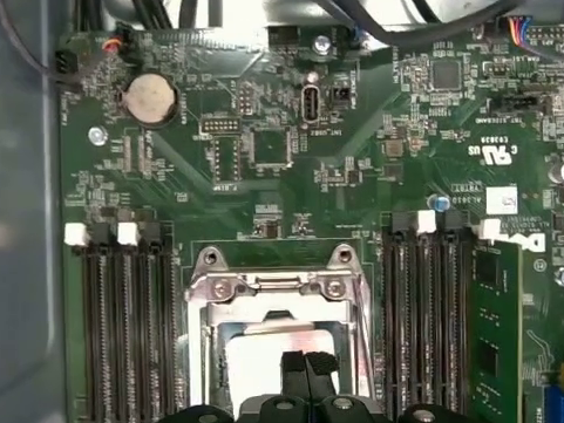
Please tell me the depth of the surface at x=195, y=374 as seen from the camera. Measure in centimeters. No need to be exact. 20 centimeters.
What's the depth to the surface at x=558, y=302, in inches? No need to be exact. 8 inches.
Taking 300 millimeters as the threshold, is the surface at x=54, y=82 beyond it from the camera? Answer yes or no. No.
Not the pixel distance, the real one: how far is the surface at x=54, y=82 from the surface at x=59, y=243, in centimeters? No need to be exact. 7 centimeters.
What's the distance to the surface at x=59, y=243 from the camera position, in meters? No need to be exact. 0.19 meters.
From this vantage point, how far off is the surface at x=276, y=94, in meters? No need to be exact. 0.19 meters.
